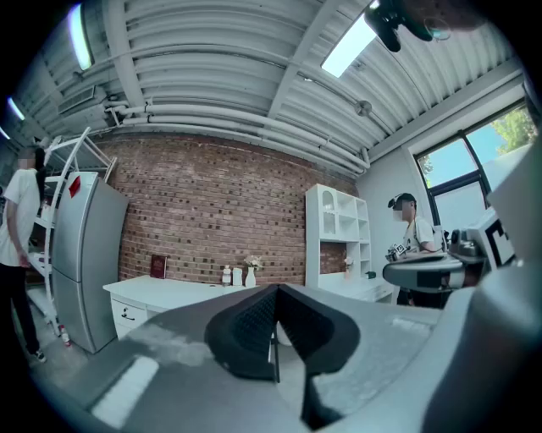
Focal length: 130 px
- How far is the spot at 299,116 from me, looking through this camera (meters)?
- 1.481 m from the camera.
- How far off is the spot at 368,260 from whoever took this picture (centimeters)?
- 148.2 cm.
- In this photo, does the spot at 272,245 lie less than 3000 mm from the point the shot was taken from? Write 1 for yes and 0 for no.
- 1
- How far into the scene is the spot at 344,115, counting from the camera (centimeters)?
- I'd estimate 133.0 cm.
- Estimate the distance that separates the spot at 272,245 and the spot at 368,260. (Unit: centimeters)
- I get 135.6 cm.
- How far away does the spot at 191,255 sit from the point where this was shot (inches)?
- Estimated at 44.0 in.
